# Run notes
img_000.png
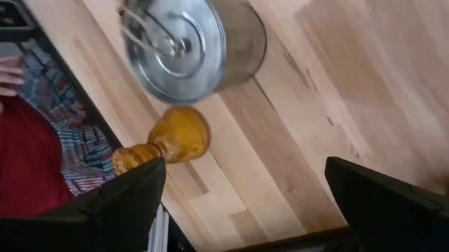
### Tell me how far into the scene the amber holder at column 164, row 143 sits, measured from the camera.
8.9 in

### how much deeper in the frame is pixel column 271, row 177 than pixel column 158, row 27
4.4 in

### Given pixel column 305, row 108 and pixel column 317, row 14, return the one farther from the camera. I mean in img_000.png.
Pixel column 305, row 108

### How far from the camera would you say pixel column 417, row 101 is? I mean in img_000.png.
6.7 in

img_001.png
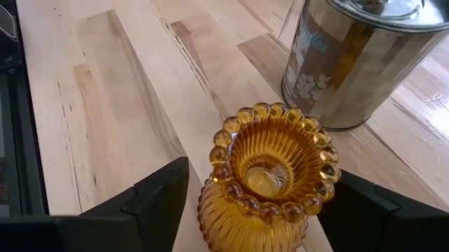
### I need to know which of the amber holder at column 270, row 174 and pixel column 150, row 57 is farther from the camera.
Pixel column 150, row 57

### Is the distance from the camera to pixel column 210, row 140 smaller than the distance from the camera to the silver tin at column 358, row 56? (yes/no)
No

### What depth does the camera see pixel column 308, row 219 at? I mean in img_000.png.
9.6 in

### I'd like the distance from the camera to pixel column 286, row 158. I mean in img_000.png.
9.1 in

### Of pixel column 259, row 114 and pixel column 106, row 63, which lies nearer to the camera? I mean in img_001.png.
Pixel column 259, row 114

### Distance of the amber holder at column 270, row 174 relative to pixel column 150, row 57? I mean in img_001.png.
7.1 in

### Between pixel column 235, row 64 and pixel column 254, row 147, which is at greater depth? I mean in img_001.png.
Pixel column 235, row 64

